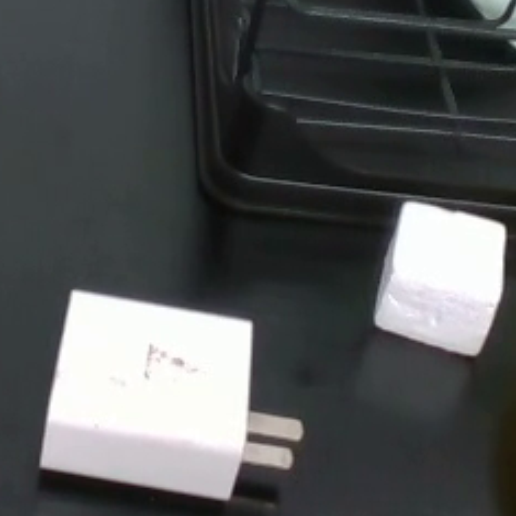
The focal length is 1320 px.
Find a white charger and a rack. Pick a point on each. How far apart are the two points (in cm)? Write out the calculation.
White charger: pixel (150, 396), depth: about 36.1 cm
Rack: pixel (354, 84), depth: about 51.2 cm
Offset across the image: about 12.4 cm
Depth offset = 51.2 - 36.1 = 15.1 cm
Total distance = sqrt(offset across the image^2 + depth offset^2) = sqrt(12.4^2 + 15.1^2) = 19.5 cm
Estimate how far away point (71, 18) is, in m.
0.547
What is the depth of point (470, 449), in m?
0.398
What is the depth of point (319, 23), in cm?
54.1
